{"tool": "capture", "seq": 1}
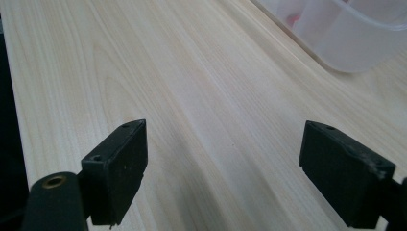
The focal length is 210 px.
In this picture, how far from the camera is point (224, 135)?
14.2 cm.
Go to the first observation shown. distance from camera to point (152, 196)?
Somewhere near 12.4 cm.
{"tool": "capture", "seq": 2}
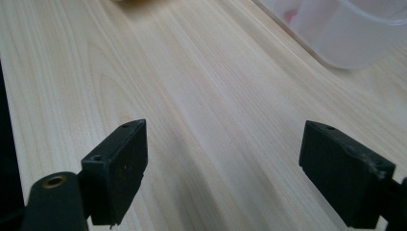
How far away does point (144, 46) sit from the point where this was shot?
Depth: 17.9 cm.
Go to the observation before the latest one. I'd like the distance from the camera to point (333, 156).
Approximately 7.5 cm.
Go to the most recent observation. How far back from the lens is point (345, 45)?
That's 14.0 cm.
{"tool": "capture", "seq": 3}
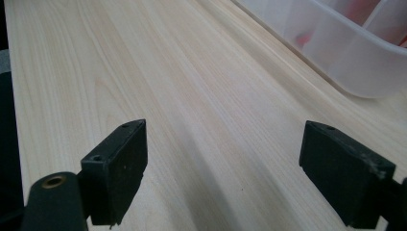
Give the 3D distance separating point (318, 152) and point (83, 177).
Looks like 8.5 cm.
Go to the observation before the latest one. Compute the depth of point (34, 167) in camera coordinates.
Its depth is about 13.1 cm.
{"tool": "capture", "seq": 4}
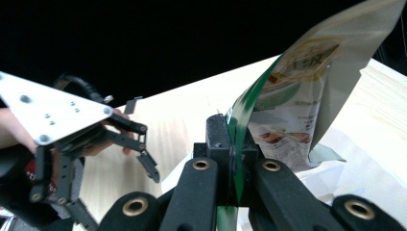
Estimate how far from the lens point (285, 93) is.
It's roughly 10.9 cm from the lens.
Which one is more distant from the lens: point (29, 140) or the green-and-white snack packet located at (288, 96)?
Point (29, 140) is farther.
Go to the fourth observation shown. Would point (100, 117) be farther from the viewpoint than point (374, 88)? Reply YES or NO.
NO
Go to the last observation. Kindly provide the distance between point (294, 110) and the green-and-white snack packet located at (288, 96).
1.5 cm
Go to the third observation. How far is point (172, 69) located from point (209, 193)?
My estimate is 10.6 cm.
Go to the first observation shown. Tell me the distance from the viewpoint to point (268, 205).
It's roughly 12.1 cm from the lens.
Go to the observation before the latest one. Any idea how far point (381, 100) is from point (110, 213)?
Somewhere around 17.9 cm.
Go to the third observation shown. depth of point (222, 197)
Depth: 12.4 cm.
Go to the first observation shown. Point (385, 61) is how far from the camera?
It's about 17.2 cm away.
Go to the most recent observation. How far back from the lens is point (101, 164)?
Somewhere near 36.9 cm.
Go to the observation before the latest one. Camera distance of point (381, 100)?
Roughly 14.6 cm from the viewpoint.
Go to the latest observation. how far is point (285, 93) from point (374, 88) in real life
Somewhere around 38.3 cm.
